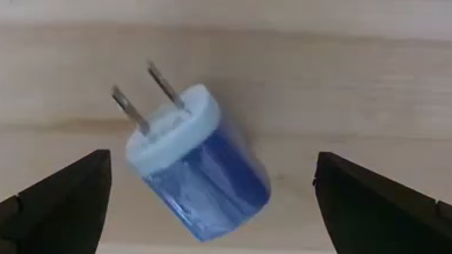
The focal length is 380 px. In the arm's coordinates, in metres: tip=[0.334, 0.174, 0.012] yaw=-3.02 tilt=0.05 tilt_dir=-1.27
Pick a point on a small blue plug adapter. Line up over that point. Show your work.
Small blue plug adapter: pixel (195, 167)
Going straight down, the gripper lands at: (210, 166)
Gap right in the image ≈ -0.005 m
Gap up in the image ≈ 0.006 m
Image right, in the arm's axes = (cos(yaw), sin(yaw)) = (cos(-3.02), sin(-3.02)) = (-0.993, -0.121)
Image up, in the arm's axes = (-sin(yaw), cos(yaw)) = (0.121, -0.993)
Move = gap right · image right + gap up · image up = -0.005 · (-0.993, -0.121) + 0.006 · (0.121, -0.993) = (0.006, -0.005) m
Target = tip + move = (0.334, 0.174) + (0.006, -0.005) = (0.340, 0.169) m
Distance to move = √(0.006² + (-0.005)²) = 0.008 m
Already lined up (within 0.02 m)? 0.008 < 0.02, so yes
